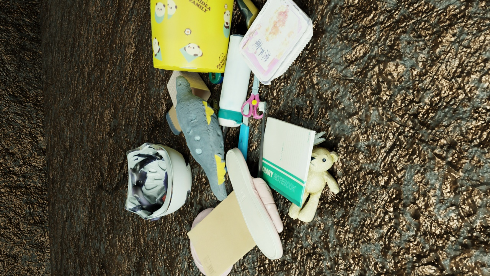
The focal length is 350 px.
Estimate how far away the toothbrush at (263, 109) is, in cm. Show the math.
Edge pixels: (262, 101), (261, 176)
True size across the view ≈ 17.7 cm
Apparent size = √((262 - 261)² + (176 - 101)²) = 75 px
Distance = focal length × true size / apparent size = 350 × 17.7 / 75 = 82.6 cm
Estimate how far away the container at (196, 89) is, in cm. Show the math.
Edge pixels: (167, 89), (209, 89)
True size across the view ≈ 12.4 cm
Apparent size = 209 - 167 = 42 px
Distance = focal length × true size / apparent size = 350 × 12.4 / 42 = 103.3 cm
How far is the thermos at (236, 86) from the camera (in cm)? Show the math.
Edge pixels: (242, 35), (227, 126)
True size across the view ≈ 23.1 cm
Apparent size = √((242 - 227)² + (126 - 35)²) = 92 px
Distance = focal length × true size / apparent size = 350 × 23.1 / 92 = 87.9 cm
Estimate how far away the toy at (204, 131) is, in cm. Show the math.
Edge pixels: (179, 75), (225, 198)
True size across the view ≈ 32.8 cm
Apparent size = √((225 - 179)² + (198 - 75)²) = 131 px
Distance = focal length × true size / apparent size = 350 × 32.8 / 131 = 87.6 cm
